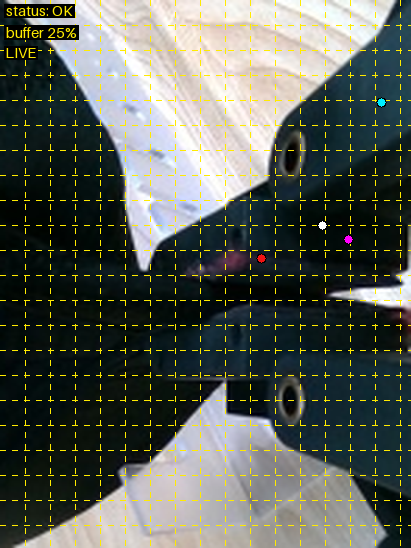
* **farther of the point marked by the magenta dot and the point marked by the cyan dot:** The point marked by the magenta dot
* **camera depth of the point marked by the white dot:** 8.6 centimeters
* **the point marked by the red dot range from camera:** 8.2 centimeters
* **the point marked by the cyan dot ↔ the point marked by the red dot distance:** 2.6 centimeters
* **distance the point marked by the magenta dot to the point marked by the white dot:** 0.4 centimeters
